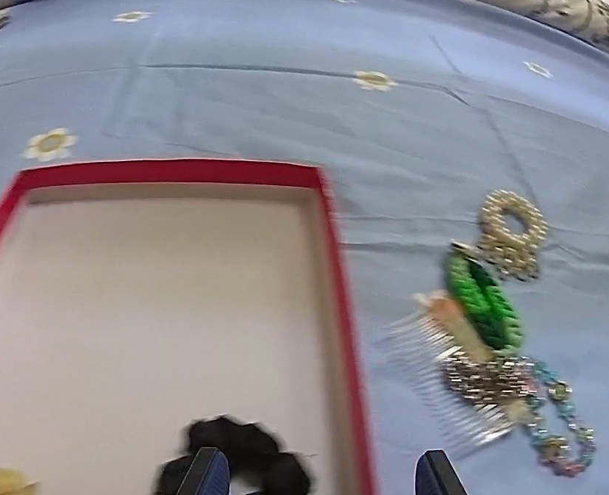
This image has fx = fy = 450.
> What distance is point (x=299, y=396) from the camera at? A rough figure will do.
21 centimeters.
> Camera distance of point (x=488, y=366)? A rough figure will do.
22 centimeters.
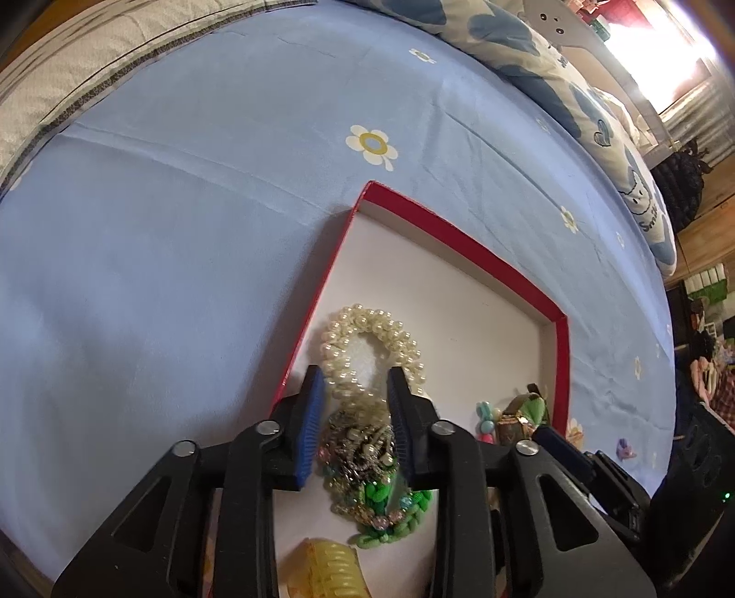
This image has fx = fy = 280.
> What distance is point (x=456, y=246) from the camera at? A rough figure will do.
19 centimeters.
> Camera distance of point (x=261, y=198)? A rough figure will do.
16 centimeters.
